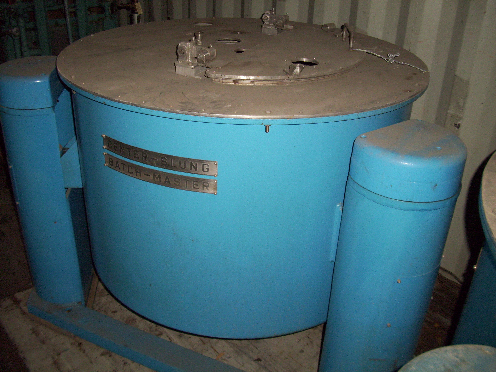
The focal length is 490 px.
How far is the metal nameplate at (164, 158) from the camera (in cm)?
133.3
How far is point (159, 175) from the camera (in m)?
1.34
